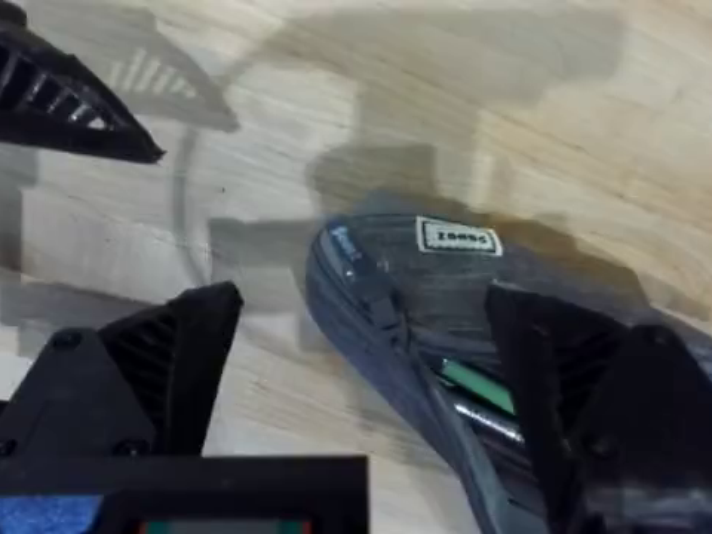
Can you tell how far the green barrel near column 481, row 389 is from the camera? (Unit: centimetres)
roughly 22 cm
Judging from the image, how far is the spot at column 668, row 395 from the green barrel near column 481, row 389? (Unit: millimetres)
roughly 105 mm
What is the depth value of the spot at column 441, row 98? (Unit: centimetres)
roughly 26 cm
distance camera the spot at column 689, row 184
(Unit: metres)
roughly 0.28 m
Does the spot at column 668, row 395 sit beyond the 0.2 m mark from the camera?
no
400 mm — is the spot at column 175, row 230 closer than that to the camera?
yes
